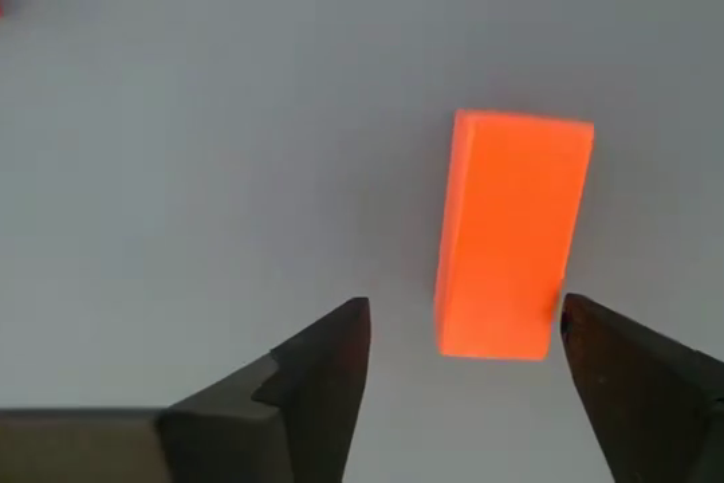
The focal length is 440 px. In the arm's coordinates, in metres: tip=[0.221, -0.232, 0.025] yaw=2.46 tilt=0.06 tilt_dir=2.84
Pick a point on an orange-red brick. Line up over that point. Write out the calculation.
Orange-red brick: pixel (514, 235)
Spot straight below the gripper: (460, 303)
Error right in the picture ≈ 0.014 m
Error up in the picture ≈ 0.019 m
Picture right, in the arm's axes = (cos(yaw), sin(yaw)) = (cos(2.46), sin(2.46)) = (-0.777, 0.630)
Picture up, in the arm's axes = (-sin(yaw), cos(yaw)) = (-0.630, -0.777)
Move = error right × picture right + error up × picture up = 0.014 × (-0.777, 0.630) + 0.019 × (-0.630, -0.777) = (-0.023, -0.006) m
New position = tip + move = (0.221, -0.232) + (-0.023, -0.006) = (0.198, -0.238) m
Length of the move = √((-0.023)² + (-0.006)²) = 0.024 m
Lined up already (within 0.02 m)? 0.024 ≥ 0.02, so no
